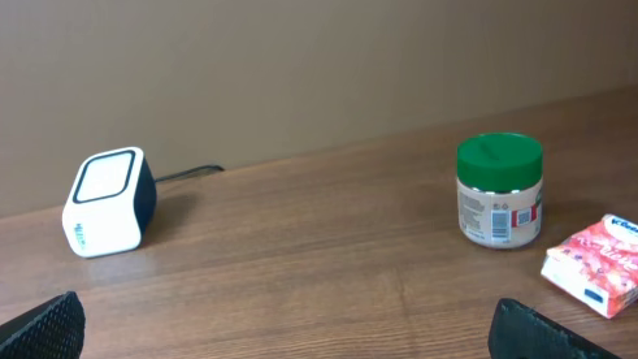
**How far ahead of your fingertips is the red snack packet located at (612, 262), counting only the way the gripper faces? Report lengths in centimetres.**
The red snack packet located at (612, 262): 16.6 cm.

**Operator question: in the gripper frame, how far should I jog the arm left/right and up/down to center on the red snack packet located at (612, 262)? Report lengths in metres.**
The gripper should go 0.226 m right and 0.113 m down.

